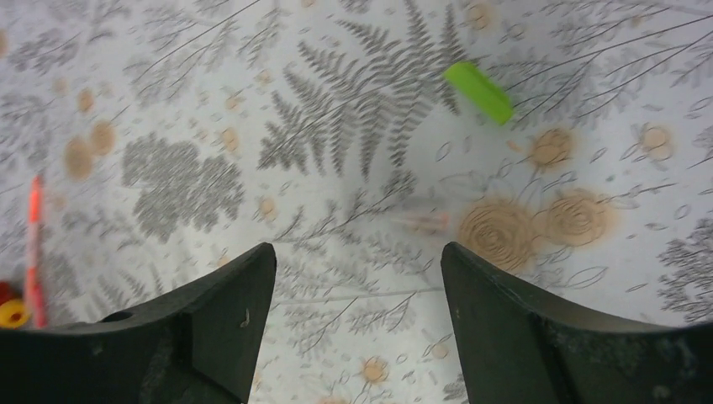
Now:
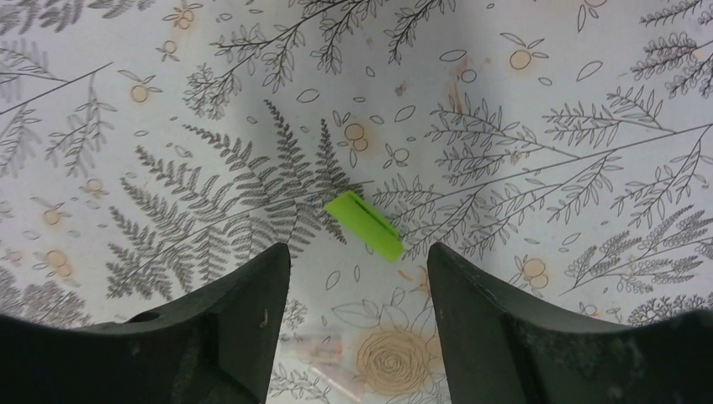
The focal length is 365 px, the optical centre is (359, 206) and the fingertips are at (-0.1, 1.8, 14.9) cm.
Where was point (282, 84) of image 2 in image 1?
out of view
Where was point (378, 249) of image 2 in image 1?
[489, 120]
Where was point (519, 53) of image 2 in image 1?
out of view
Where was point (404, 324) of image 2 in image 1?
[510, 197]
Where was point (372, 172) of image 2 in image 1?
[489, 48]
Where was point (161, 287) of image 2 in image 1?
[297, 160]
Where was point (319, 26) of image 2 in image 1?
out of view
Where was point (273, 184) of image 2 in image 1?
[401, 65]
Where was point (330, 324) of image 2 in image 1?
[437, 196]
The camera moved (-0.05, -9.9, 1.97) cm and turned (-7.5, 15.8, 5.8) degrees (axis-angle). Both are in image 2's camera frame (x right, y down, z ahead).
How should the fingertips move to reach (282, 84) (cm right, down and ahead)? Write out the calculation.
In image 1: out of view, so can't triangulate
Depth by eye ≈ 16.7 cm
Right of the camera = (x − centre x) × depth / focal length = (282 − 359) × 16.7 / 365 = -3.5 cm
Down from the camera = (y − centre y) × depth / focal length = (84 − 206) × 16.7 / 365 = -5.6 cm
From the fingertips = (right, down, depth) − fingertips = (-3.5, -5.6, 16.7) − (-0.1, 1.8, 14.9) = (-3.4, -7.4, 1.8) cm
Would the fingertips close on that exact spot? no
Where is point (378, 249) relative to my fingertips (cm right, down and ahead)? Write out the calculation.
In image 1: (489, 120)
Lens distortion: small
Without the rotation = (489, 120) rotated by (7.5, -15.8, -5.8) degrees = (375, 66)
Shift in y = 66 − 249 = -183 px
Pixels from centre = 66 − 206 = -140 px
Depth = (focal length × move down − pixels from centre × move ahead) / shift = (365 × (-9.9) − (-140) × 1.97) / (-183) = (-3613.5 − (-275.8)) / (-183) = -3337.7 / (-183) = 18.2 cm
Right of the camera = (x − centre x) × depth / focal length = (378 − 359) × 18.2 / 365 = 0.9 cm
Down from the camera = (y − centre y) × depth / focal length = (249 − 206) × 18.2 / 365 = 2.1 cm
From the fingertips = (right, down, depth) − fingertips = (0.9, 2.1, 18.2) − (-0.1, 1.8, 14.9) = (1.0, 0.3, 3.3) cm
Would the fingertips close on that exact spot? no
